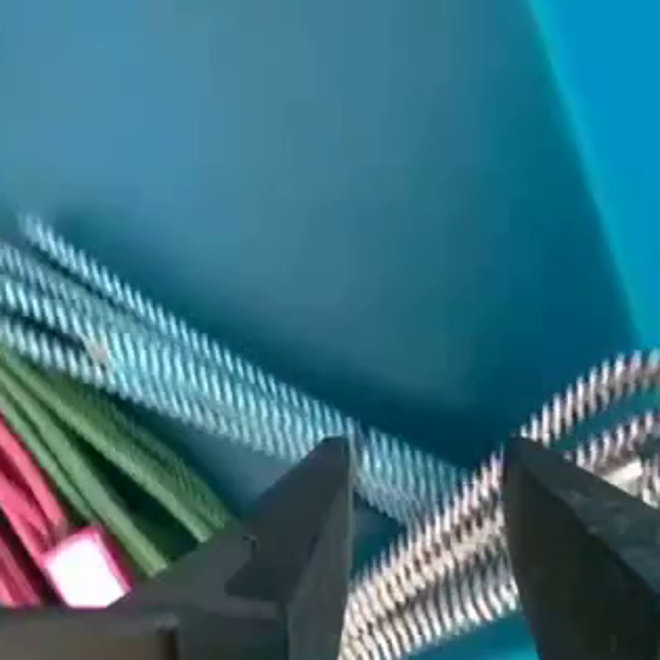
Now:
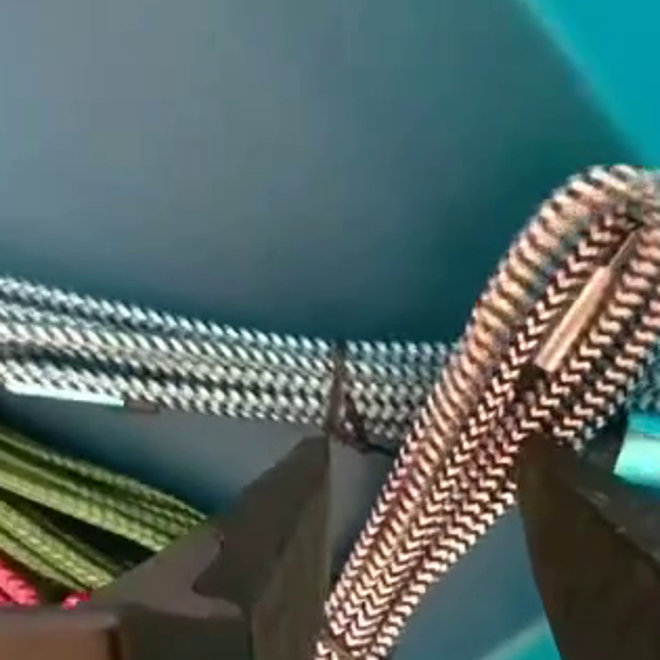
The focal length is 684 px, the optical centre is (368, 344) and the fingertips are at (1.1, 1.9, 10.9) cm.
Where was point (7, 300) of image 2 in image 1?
[122, 311]
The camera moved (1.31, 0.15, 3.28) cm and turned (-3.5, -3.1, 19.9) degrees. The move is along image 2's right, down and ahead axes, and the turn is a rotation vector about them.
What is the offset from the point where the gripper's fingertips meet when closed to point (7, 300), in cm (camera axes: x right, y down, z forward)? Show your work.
In image 1: (122, 311)
Lens distortion: small
Without the rotation = (122, 311) rotated by (3.5, 3.1, -19.9) degrees = (158, 349)
Shift in x = 158 - 7 = 151 px
Pixels from centre = 158 - 368 = -210 px
Depth = (focal length * move right - pixels from centre * move ahead) / shift = (684 * 1.31 - (-210) * 3.28) / 151 = (896.04 - (-688.8)) / 151 = 1584.84 / 151 = 10.5 cm
Right of the camera = (x - centre x) * depth / focal length = (7 - 368) * 10.5 / 684 = -5.5 cm
Down from the camera = (y - centre y) * depth / focal length = (300 - 344) * 10.5 / 684 = -0.7 cm
Offset = (right, down, depth) - fingertips = (-5.5, -0.7, 10.5) - (1.1, 1.9, 10.9) = (-6.6, -2.6, -0.4) cm
If I closed now, would that point be between the fingertips? no
